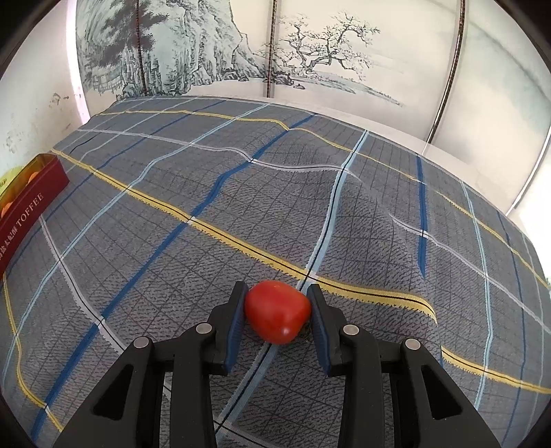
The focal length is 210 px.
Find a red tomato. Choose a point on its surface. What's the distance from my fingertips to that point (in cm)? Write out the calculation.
Where the fingertips would meet: pixel (278, 291), depth ≈ 12.9 cm
Red tomato: pixel (278, 310), depth ≈ 9.6 cm
Forward = object depth − fingertip depth = 9.6 − 12.9 = -3.3 cm
Right of the fingertips ≈ 0.0 cm
Down from the fingertips ≈ 0.0 cm
Distance = √(forward² + right² + down²) = √((-3.3)² + 0.0² + 0.0²) = 3.3 cm
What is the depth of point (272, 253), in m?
0.149
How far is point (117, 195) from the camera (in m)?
0.181
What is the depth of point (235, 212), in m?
0.171
